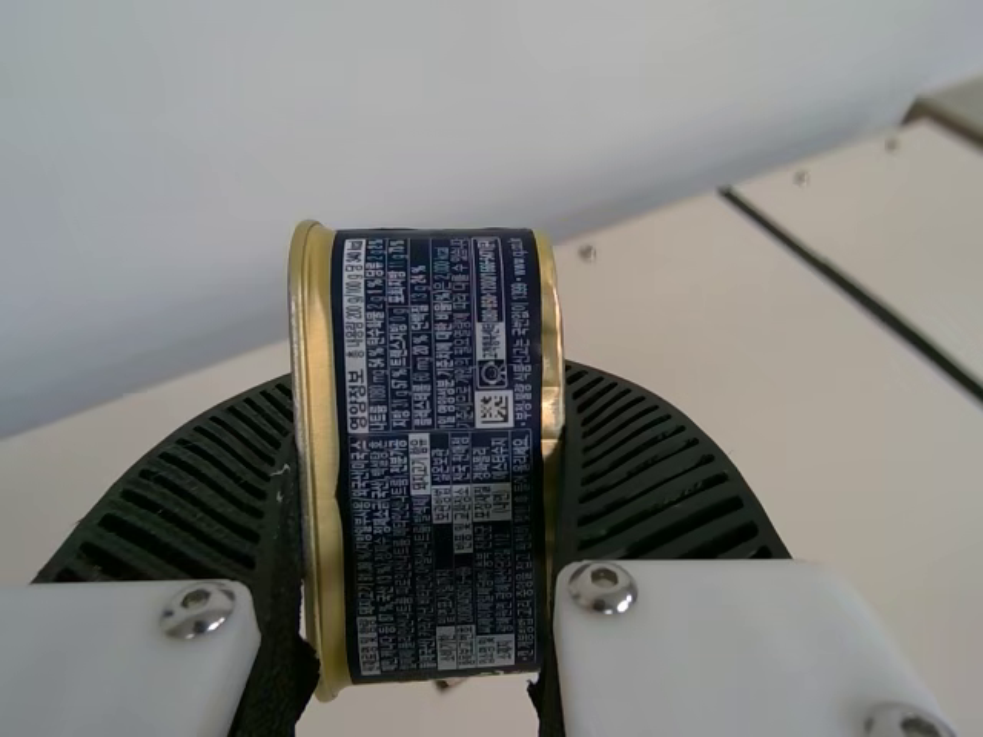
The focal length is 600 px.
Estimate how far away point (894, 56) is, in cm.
55.1
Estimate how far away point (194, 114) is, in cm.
32.7
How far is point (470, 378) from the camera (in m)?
0.102
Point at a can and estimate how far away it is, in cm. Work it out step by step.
Location: (427, 333)
Edges: (421, 230), (441, 678)
Apparent size = sqrt((441 - 421)^2 + (678 - 230)^2) = 448 px
Actual size ≈ 7.9 cm
Distance from the camera = focal length * actual size / apparent size = 600 * 7.9 / 448 = 10.6 cm
